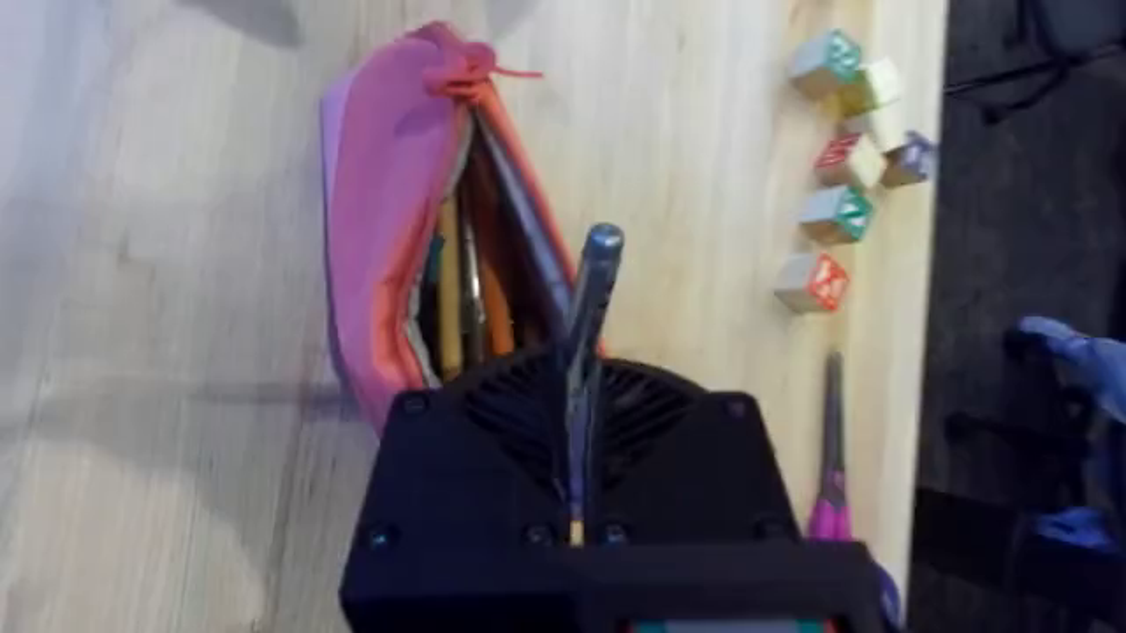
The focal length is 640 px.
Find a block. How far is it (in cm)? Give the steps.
Pixel: (811, 287)
Endpoints: (776, 283), (847, 283)
Size in pixels = 847 - 776 = 71 px
True size ≈ 4.5 cm
Distance from the camera = focal length · true size / size in pixels = 640 · 4.5 / 71 = 40.6 cm
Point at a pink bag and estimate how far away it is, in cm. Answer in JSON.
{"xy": [400, 108], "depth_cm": 26.1}
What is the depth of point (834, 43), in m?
0.429
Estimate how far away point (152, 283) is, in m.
0.271
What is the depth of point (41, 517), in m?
0.252
